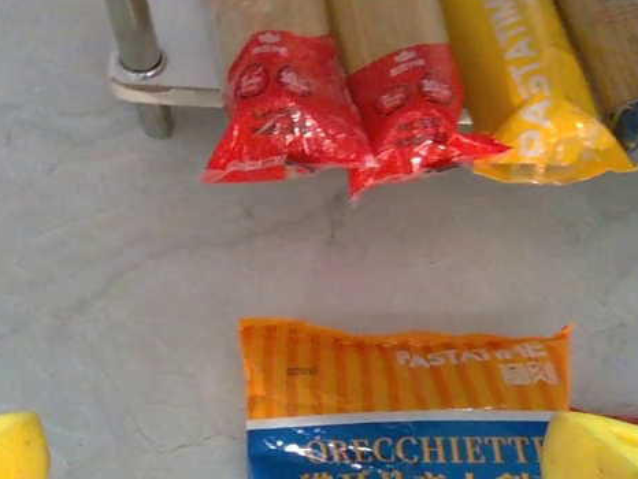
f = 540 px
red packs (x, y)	[271, 60]
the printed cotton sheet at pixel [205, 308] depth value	not in this picture
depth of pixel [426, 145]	27.6 cm
